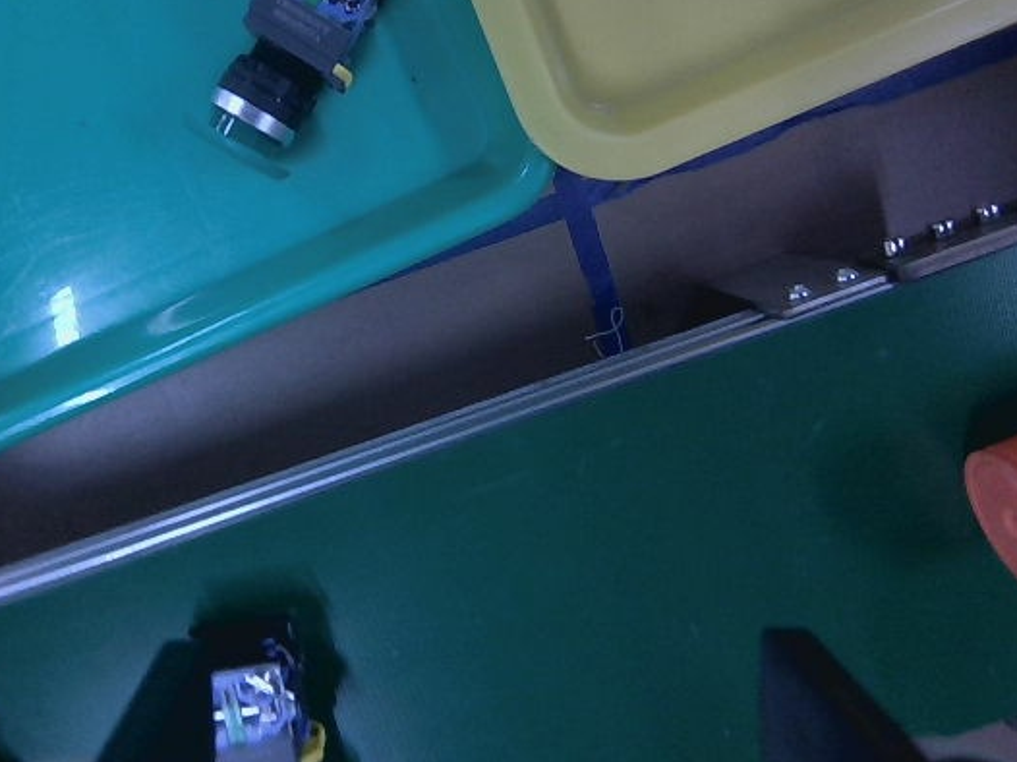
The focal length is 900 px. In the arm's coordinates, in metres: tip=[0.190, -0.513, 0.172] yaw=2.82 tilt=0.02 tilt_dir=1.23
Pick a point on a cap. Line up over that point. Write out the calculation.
Cap: pixel (996, 472)
Spot straight below the gripper: (455, 476)
Error right in the image ≈ 0.149 m
Error up in the image ≈ 0.002 m
Image right, in the arm's axes = (cos(yaw), sin(yaw)) = (cos(2.82), sin(2.82)) = (-0.949, 0.316)
Image up, in the arm's axes = (-sin(yaw), cos(yaw)) = (-0.316, -0.949)
Move = error right × image right + error up × image up = 0.149 × (-0.949, 0.316) + 0.002 × (-0.316, -0.949) = (-0.142, 0.045) m
Target = tip + move = (0.190, -0.513) + (-0.142, 0.045) = (0.048, -0.468) m
Distance to move = √((-0.142)² + 0.045²) = 0.149 m
Already lined up (within 0.02 m)? 0.149 ≥ 0.02, so no
